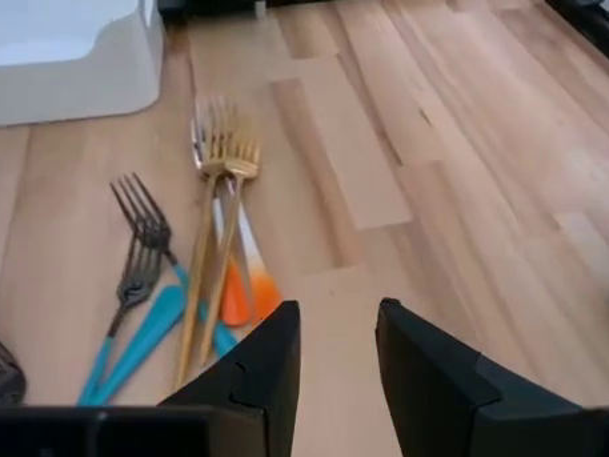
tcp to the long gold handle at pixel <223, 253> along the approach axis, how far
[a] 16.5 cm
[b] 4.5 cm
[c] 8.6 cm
a
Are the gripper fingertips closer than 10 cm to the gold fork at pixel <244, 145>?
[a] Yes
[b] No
b
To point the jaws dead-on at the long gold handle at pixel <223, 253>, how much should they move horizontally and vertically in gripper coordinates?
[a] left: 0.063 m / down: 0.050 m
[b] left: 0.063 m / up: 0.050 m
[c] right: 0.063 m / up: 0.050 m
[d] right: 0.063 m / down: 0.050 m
a
